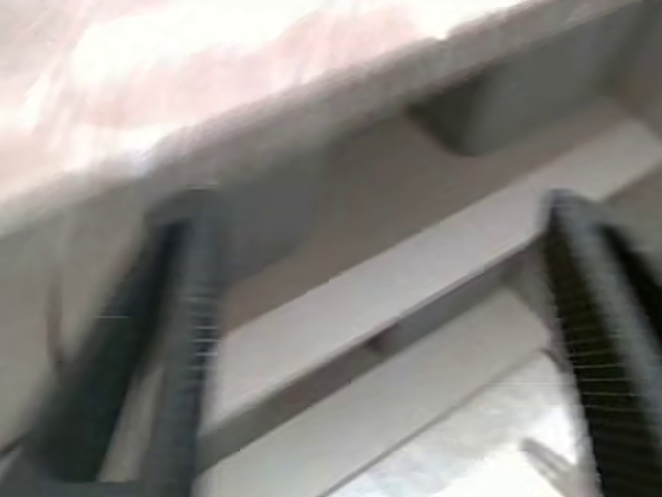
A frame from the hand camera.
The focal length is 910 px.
Operator: How far away from the viewer does the point at (314, 300) sit? Roughly is fine.
Robot: The depth is 83 cm.
Operator: How far off is the point at (219, 17) from whoever took this picture? Roughly is fine.
Robot: The depth is 41 cm.
Operator: Camera-to-point at (214, 156) range? Roughly is fine.
Robot: That's 37 cm.
